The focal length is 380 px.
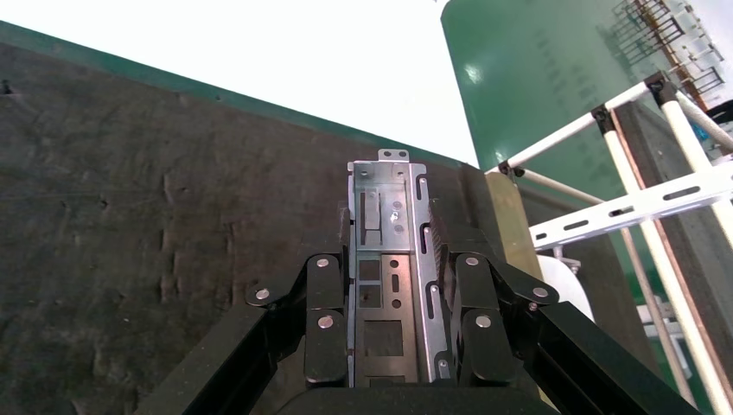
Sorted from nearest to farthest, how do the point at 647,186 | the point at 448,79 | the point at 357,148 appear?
the point at 357,148
the point at 448,79
the point at 647,186

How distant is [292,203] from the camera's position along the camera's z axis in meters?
0.19

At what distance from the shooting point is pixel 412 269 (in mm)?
149

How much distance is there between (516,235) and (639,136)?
678mm

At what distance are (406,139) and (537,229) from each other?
187 mm

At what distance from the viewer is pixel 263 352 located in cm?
9.9

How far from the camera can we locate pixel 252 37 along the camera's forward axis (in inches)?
14.68

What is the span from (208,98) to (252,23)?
0.768ft

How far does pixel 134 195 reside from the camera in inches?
5.92

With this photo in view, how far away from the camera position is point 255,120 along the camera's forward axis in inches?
7.92

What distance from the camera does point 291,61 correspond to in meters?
0.39

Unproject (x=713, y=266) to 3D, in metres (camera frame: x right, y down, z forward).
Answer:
(0.612, 0.097, 0.660)

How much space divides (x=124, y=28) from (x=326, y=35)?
213mm

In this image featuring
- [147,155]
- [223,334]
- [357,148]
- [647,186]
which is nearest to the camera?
[223,334]

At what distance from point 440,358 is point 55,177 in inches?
6.00

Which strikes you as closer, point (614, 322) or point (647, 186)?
point (647, 186)

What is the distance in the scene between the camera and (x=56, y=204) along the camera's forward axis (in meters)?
0.13

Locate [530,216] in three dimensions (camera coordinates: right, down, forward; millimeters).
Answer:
(468, 14, 1078)

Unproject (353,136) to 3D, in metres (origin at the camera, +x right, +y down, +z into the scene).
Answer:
(-0.009, -0.049, 0.243)

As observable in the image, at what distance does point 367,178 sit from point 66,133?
12.3cm

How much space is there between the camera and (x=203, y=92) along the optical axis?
0.634ft

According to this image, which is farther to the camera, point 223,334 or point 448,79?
point 448,79

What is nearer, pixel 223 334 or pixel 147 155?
pixel 223 334
